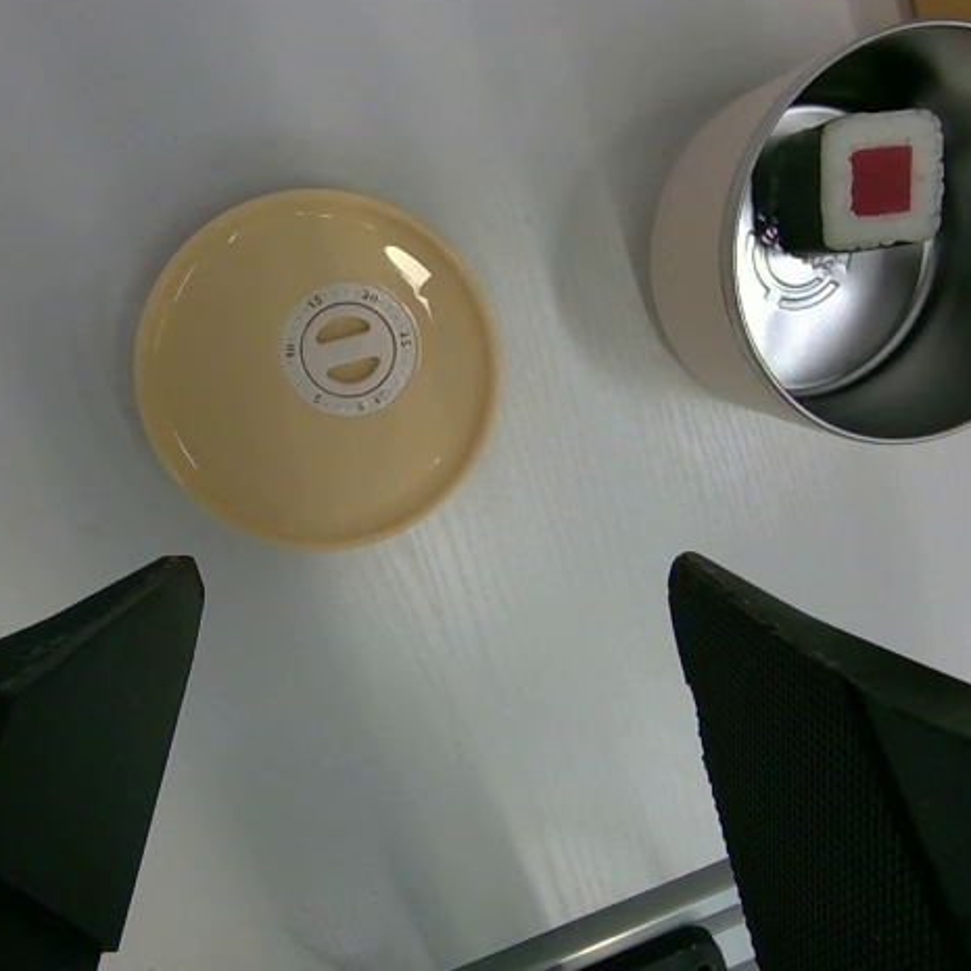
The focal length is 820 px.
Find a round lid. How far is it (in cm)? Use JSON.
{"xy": [316, 364], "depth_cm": 25.8}
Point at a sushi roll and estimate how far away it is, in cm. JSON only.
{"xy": [855, 182], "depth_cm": 25.3}
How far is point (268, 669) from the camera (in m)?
0.287
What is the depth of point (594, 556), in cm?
29.7
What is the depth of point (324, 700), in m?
0.292
